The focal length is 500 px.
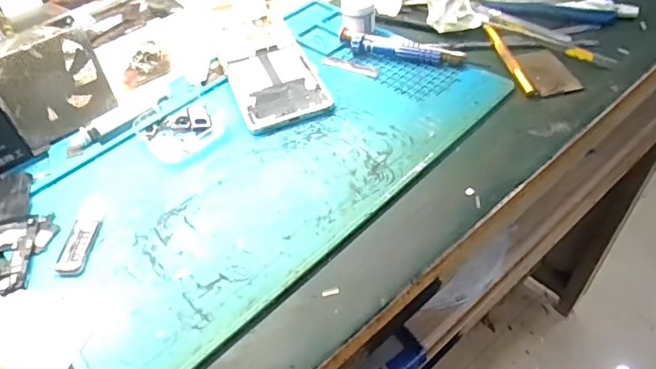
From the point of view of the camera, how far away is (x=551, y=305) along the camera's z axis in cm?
112.2

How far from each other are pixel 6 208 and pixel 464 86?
1.239 feet

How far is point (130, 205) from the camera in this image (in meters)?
0.369

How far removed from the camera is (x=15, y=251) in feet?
1.137

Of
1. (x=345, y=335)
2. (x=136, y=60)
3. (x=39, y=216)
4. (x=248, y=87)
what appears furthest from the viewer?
(x=136, y=60)

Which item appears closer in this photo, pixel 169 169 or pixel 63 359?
pixel 63 359

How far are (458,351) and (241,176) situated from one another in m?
0.785

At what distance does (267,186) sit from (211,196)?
0.136ft

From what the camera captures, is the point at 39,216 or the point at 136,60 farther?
the point at 136,60

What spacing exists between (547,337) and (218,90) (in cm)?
93.4

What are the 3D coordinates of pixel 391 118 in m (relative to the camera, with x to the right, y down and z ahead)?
(0.052, -0.054, 0.412)

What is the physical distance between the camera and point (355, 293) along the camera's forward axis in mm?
307

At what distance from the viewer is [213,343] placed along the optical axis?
0.292 meters

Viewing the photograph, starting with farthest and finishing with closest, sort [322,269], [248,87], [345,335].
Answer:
[248,87], [322,269], [345,335]

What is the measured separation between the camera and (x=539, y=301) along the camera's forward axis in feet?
3.689

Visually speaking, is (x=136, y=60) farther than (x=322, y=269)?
Yes

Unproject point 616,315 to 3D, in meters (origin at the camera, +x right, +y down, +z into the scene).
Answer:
(0.618, 0.280, 1.070)

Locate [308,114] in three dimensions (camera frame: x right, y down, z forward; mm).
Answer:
(-16, -58, 418)

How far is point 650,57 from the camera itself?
462 millimetres

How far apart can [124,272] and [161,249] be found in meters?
0.027

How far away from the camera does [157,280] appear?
325 millimetres

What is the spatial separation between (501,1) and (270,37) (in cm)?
22.7

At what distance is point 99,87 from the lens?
430 millimetres
